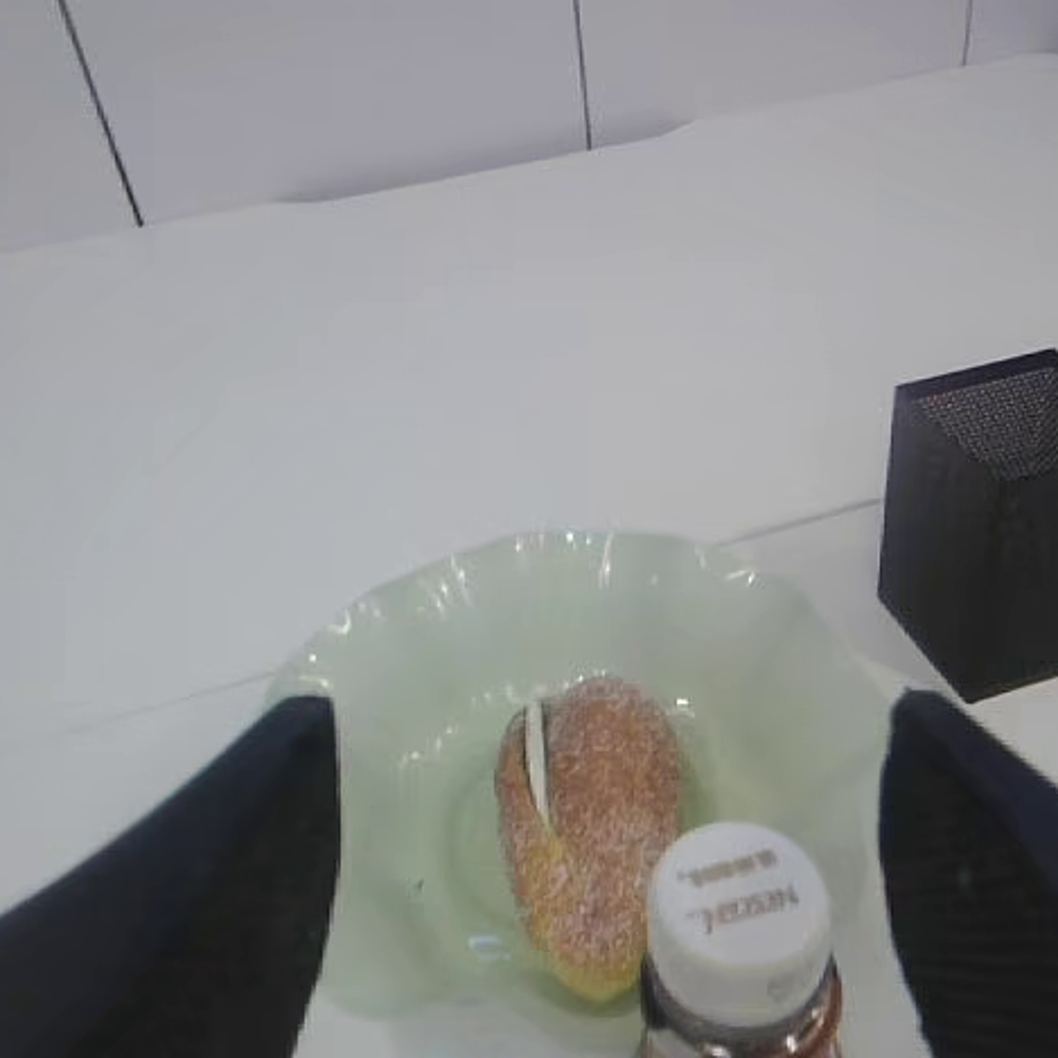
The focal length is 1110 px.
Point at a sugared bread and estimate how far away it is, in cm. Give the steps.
Location: (587, 822)
Edge pixels: (581, 684), (612, 998)
Size in the image = √((612 − 581)² + (998 − 684)²) = 316 px
Real size ≈ 9.7 cm
Distance = focal length × real size ÷ size in the image = 1110 × 9.7 ÷ 316 = 34.1 cm
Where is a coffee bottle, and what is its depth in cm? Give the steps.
Location: (741, 948)
Edge pixels: (648, 939), (831, 939)
Size in the image = 831 − 648 = 183 px
Real size ≈ 3.1 cm
Distance = focal length × real size ÷ size in the image = 1110 × 3.1 ÷ 183 = 18.8 cm
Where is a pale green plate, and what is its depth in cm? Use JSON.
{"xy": [770, 700], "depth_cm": 41.2}
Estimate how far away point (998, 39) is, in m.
1.097
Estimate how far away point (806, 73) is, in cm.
105.7
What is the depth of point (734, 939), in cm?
18.6
